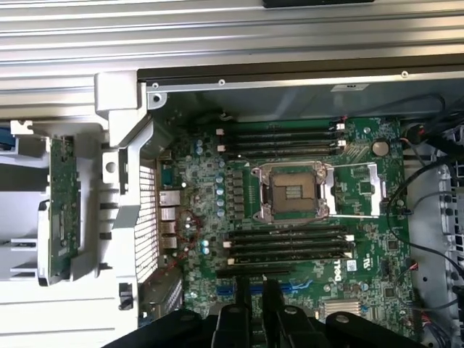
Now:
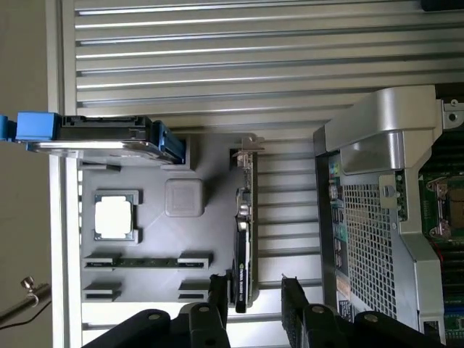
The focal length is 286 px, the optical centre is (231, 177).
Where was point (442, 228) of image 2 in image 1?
[264, 212]
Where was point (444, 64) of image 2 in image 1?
[282, 58]
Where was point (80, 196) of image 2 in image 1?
out of view
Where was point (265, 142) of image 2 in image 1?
hidden
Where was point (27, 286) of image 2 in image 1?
out of view
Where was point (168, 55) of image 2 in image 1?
[22, 50]
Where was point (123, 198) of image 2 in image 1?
out of view
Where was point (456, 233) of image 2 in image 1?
[278, 217]
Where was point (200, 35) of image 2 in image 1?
[52, 31]
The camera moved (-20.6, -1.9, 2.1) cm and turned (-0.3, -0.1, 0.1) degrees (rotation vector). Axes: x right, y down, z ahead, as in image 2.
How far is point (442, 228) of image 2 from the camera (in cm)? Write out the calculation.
Same point in image 1: (264, 212)
Lens distortion: small
Without the rotation = (264, 212) rotated by (0.3, 0.1, -0.1) degrees = (265, 210)
Shift in x = 265 - 442 = -177 px
Pixels from centre = 265 - 231 = 34 px
Depth = (focal length · move right - pixels from centre · move ahead) / shift = (286 · (-20.6) - 34 · 2.1) / (-177) = (-5891.6 - 71.4) / (-177) = -5963 / (-177) = 33.7 cm
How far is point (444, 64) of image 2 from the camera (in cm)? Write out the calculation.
Same point in image 1: (282, 58)
Lens distortion: small
Without the rotation = (282, 58) rotated by (0.3, 0.1, -0.1) degrees = (282, 56)
Shift in x = 282 - 444 = -162 px
Pixels from centre = 282 - 231 = 51 px
Depth = (focal length · move right - pixels from centre · move ahead) / shift = (286 · (-20.6) - 51 · 2.1) / (-162) = (-5891.6 - 107.1) / (-162) = -5998.7 / (-162) = 37.0 cm
